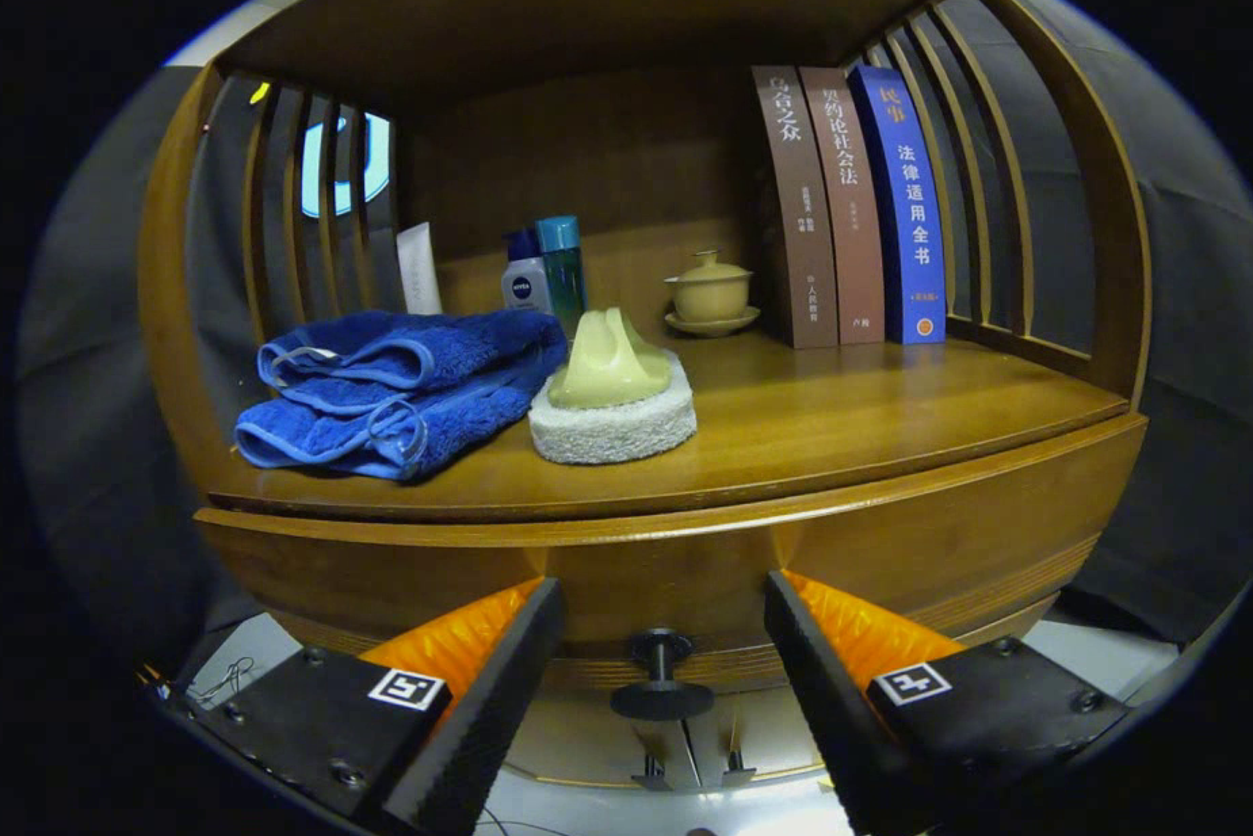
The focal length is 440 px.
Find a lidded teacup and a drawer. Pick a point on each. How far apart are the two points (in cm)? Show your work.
Lidded teacup: at (711, 293), depth ≈ 36.5 cm
Drawer: at (870, 549), depth ≈ 12.9 cm
Difference in the image plane ≈ 16.6 cm
Depth difference = 36.5 - 12.9 = 23.6 cm
Straight-line distance = √(difference in the image plane² + depth difference²) = √(16.6² + 23.6²) = 28.9 cm
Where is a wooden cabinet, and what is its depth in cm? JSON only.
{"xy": [672, 488], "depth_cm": 14.8}
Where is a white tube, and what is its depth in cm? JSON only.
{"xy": [419, 267], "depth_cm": 36.5}
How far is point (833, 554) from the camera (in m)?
0.13
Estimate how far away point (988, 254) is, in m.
0.25
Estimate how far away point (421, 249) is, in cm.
35.9
